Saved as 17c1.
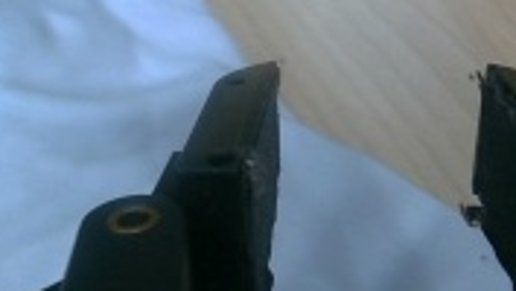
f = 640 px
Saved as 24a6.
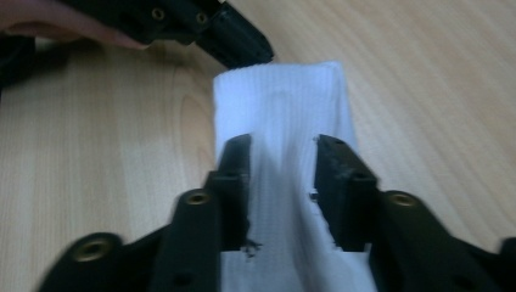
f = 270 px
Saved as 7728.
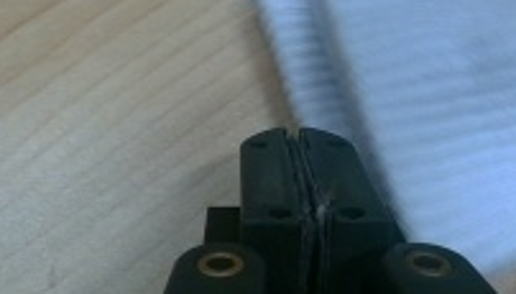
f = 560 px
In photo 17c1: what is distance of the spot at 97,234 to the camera 7.1 centimetres
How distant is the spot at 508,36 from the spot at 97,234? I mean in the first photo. 14.7 centimetres
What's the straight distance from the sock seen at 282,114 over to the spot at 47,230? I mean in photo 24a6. 13.9 centimetres
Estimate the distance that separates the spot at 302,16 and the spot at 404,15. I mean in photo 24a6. 6.9 centimetres
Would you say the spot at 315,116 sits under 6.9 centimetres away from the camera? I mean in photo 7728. no
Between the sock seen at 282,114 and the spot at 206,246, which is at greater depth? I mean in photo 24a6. the sock seen at 282,114
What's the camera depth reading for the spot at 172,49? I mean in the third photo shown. 12.7 centimetres
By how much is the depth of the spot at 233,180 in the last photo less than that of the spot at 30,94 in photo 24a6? 6.7 centimetres
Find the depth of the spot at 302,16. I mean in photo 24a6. 18.9 centimetres
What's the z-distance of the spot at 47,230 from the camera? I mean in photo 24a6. 14.1 centimetres
